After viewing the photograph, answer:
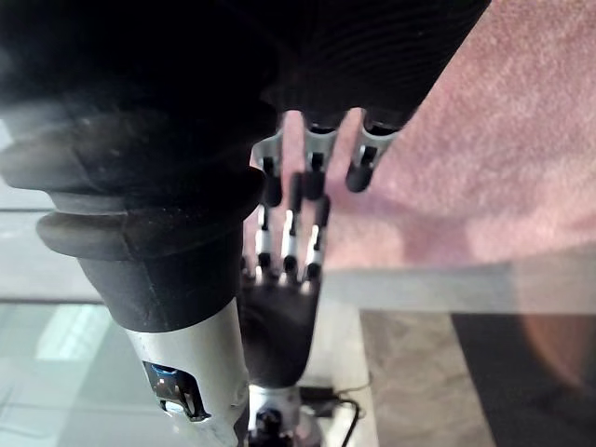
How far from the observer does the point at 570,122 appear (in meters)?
0.238

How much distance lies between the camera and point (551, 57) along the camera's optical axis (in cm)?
20.4

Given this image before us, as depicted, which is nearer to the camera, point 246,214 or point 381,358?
point 246,214

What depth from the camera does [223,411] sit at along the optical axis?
0.094 meters

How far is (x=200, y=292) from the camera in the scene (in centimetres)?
6.8

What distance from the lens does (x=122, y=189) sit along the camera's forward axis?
49mm

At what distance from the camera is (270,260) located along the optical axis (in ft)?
0.844

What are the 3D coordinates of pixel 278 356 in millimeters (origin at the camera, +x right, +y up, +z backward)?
(-10, -102, -238)

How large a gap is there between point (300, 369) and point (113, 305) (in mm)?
209

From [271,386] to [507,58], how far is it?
31.0 cm

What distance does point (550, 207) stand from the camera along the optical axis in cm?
30.5

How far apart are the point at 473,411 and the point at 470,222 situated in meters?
0.287

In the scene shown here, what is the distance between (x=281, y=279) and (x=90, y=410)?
1190mm

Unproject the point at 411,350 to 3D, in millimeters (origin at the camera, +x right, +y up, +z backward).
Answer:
(199, -192, -472)

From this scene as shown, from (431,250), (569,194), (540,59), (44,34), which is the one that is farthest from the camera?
(431,250)

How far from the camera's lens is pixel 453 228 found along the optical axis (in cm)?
33.6

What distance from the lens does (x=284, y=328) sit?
0.802ft

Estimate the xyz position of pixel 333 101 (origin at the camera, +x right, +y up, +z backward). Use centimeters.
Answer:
(1.2, 3.8, -8.0)

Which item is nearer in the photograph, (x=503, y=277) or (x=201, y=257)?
(x=201, y=257)

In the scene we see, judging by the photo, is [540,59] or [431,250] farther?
[431,250]

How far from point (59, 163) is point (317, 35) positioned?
55 mm

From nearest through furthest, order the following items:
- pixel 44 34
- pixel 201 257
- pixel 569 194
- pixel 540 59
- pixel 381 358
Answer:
pixel 44 34 < pixel 201 257 < pixel 540 59 < pixel 569 194 < pixel 381 358
